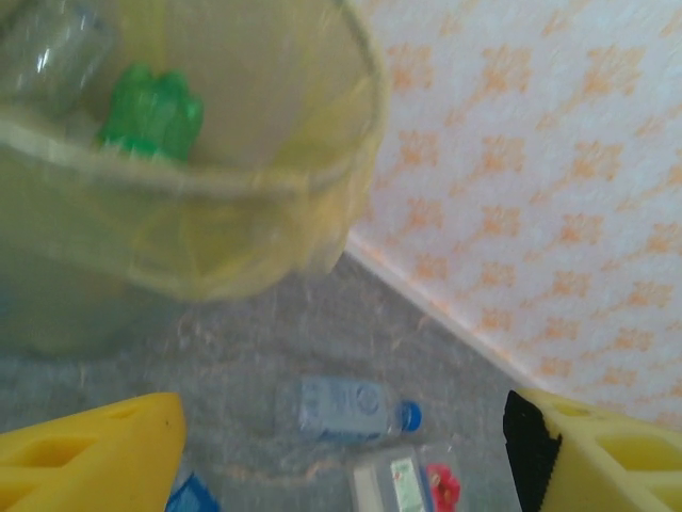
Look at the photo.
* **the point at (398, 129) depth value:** 490 mm
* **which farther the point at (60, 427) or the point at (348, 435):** the point at (348, 435)
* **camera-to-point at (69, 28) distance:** 292 mm
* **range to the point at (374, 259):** 619 mm
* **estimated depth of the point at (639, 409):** 698 mm
